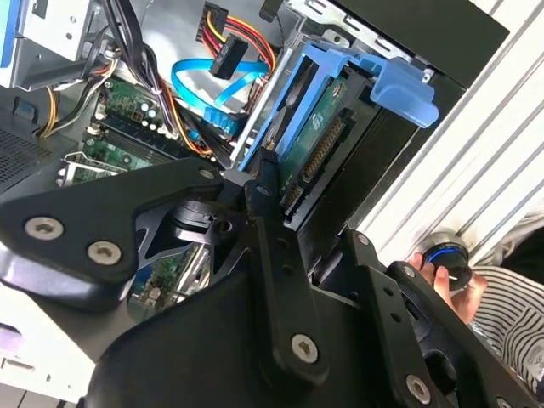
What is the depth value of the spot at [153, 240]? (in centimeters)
10.1 cm.
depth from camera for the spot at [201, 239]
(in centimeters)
Its depth is about 11.0 cm.
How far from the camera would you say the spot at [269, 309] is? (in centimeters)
Close to 6.8 cm.
